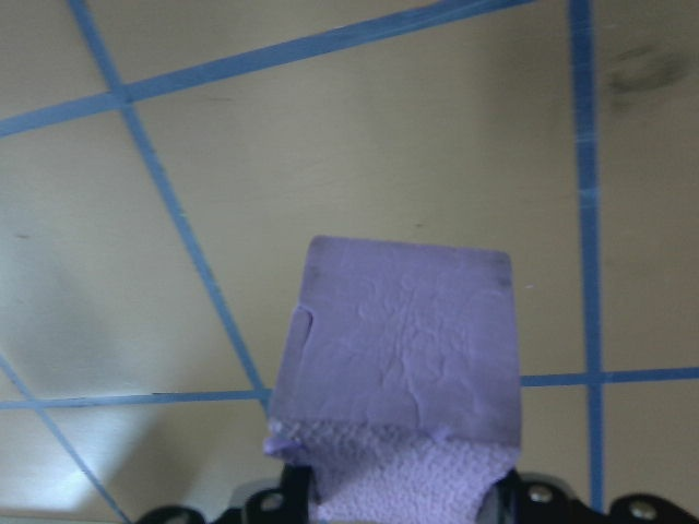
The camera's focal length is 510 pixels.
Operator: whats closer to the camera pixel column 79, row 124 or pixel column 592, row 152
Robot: pixel column 592, row 152
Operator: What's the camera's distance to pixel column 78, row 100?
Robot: 0.293 m
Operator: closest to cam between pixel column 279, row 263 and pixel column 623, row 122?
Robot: pixel column 623, row 122
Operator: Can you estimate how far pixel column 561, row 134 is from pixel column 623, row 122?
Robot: 0.028 m
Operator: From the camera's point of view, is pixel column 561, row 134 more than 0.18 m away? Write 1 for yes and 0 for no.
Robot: 1
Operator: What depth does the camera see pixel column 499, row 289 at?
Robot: 0.134 m
